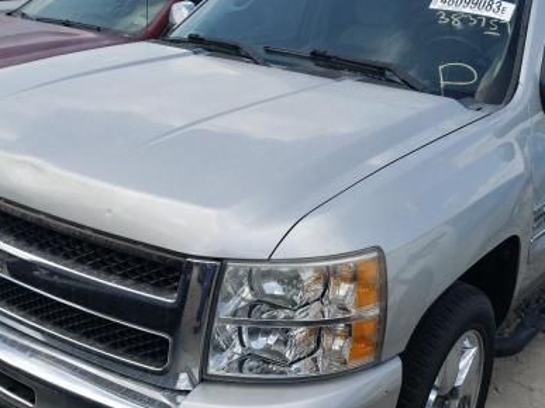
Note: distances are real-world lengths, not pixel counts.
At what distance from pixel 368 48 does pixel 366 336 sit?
1485mm

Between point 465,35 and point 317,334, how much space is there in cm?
156

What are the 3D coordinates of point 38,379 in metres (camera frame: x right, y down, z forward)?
(-0.58, 0.44, 1.89)

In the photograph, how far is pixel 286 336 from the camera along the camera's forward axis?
1.79m

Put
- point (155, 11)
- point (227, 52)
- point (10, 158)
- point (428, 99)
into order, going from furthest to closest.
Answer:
point (155, 11) → point (227, 52) → point (428, 99) → point (10, 158)

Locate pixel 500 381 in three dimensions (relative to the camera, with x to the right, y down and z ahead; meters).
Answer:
(1.02, 0.80, 3.37)

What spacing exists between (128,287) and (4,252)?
46 cm

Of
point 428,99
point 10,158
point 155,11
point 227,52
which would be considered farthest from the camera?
point 155,11

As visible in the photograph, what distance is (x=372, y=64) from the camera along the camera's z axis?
285 cm

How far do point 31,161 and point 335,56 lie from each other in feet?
4.53

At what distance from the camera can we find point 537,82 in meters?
2.75

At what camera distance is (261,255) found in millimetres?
1726

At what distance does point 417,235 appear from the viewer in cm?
192

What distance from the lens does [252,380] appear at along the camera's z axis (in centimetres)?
178

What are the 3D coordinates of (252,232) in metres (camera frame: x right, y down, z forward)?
(-0.05, 0.07, 1.74)

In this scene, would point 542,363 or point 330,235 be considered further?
point 542,363

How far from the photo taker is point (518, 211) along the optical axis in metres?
2.48

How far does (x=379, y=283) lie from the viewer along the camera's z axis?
1805 millimetres

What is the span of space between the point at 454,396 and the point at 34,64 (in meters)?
2.02

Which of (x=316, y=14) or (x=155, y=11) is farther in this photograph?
(x=155, y=11)

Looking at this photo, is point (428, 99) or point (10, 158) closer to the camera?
point (10, 158)

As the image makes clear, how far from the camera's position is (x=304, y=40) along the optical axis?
10.2 feet

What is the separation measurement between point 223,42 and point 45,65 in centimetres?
75
